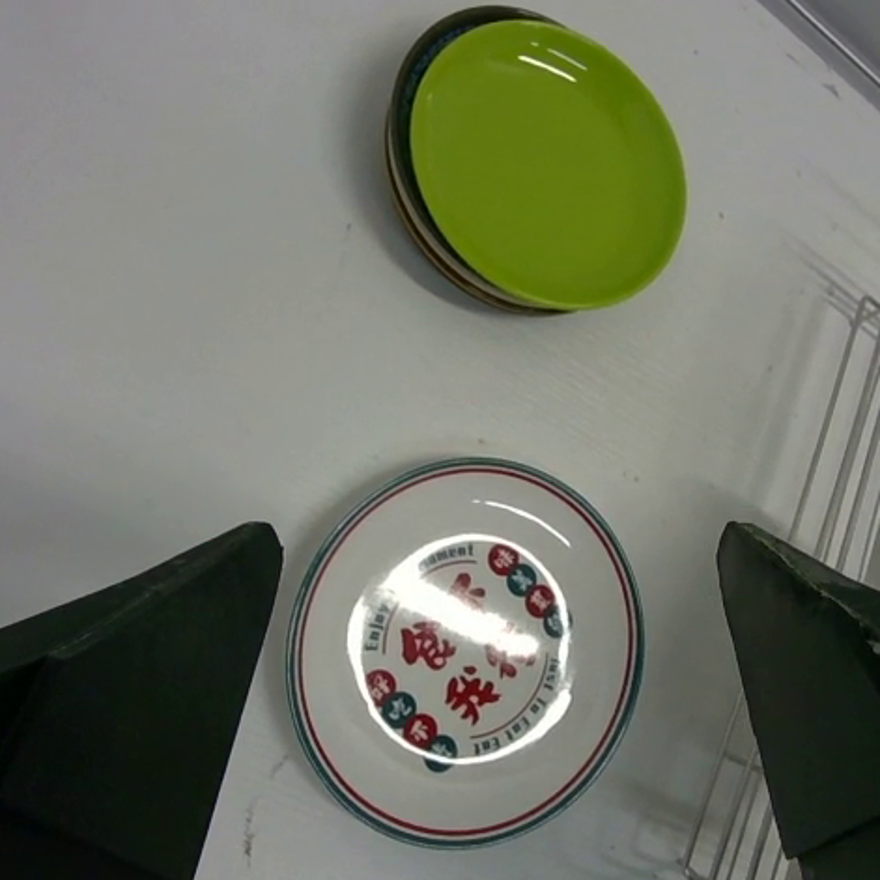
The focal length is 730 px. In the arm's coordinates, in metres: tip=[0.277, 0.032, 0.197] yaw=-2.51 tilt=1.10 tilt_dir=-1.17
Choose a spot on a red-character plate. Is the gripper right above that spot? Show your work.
Red-character plate: at (466, 649)
Where the gripper would land: (326, 553)
Offset right in the image ≈ 0.069 m
Offset up in the image ≈ -0.045 m
Image right, in the arm's axes = (cos(yaw), sin(yaw)) = (cos(-2.51), sin(-2.51)) = (-0.807, -0.590)
Image up, in the arm's axes = (-sin(yaw), cos(yaw)) = (0.590, -0.807)
Move = offset right · image right + offset up · image up = 0.069 · (-0.807, -0.590) + (-0.045) · (0.590, -0.807) = (-0.082, -0.004) m
Target = tip + move = (0.277, 0.032) + (-0.082, -0.004) = (0.195, 0.028) m
Length of the move = √((-0.082)² + (-0.004)²) = 0.082 m
Lined up (within 0.02 m)? 0.082 ≥ 0.02, so no
